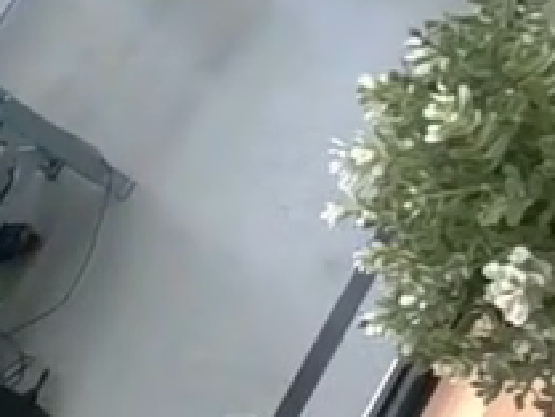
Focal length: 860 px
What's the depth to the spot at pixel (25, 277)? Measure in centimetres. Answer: Approximately 312.4 centimetres
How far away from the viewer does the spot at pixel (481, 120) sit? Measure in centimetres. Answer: Approximately 28.6 centimetres
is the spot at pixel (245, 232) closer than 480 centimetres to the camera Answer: Yes
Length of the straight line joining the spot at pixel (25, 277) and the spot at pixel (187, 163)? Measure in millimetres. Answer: Approximately 785 millimetres
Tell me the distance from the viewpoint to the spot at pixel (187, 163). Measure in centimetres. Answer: Approximately 280.4 centimetres
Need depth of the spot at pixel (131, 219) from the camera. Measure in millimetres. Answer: Approximately 2863 millimetres
